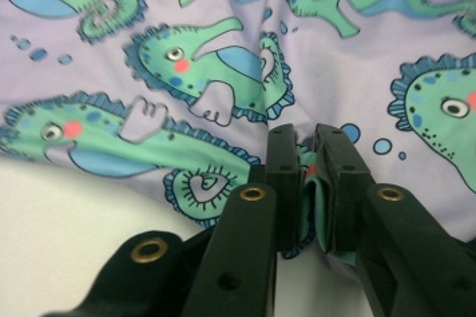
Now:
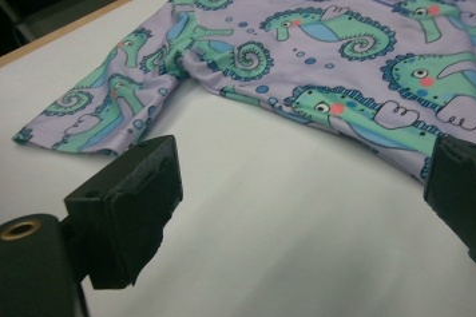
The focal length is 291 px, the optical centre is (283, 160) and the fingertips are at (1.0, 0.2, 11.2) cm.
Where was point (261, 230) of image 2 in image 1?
out of view
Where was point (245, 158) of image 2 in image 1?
out of view
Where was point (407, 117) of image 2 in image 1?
[156, 117]
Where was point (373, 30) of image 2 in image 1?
out of view
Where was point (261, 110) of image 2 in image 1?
out of view
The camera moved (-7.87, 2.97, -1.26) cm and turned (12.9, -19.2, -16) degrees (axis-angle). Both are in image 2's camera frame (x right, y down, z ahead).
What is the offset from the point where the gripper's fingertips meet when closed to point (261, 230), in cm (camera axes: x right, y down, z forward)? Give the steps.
Match in image 1: out of view, so can't triangulate
Depth ≈ 13.7 cm
Right of the camera = (x - centre x) · depth / focal length = (261 - 283) · 13.7 / 291 = -1.0 cm
Down from the camera = (y - centre y) · depth / focal length = (230 - 160) · 13.7 / 291 = 3.3 cm
Offset = (right, down, depth) - fingertips = (-1.0, 3.3, 13.7) - (1.0, 0.2, 11.2) = (-2.0, 3.1, 2.5) cm
Between the fingers? no
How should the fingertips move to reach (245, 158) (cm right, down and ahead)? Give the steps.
Match in image 1: out of view, so can't triangulate
Depth ≈ 16.7 cm
Right of the camera = (x - centre x) · depth / focal length = (245 - 283) · 16.7 / 291 = -2.2 cm
Down from the camera = (y - centre y) · depth / focal length = (158 - 160) · 16.7 / 291 = -0.1 cm
Offset = (right, down, depth) - fingertips = (-2.2, -0.1, 16.7) - (1.0, 0.2, 11.2) = (-3.2, -0.3, 5.5) cm
Between the fingers? no
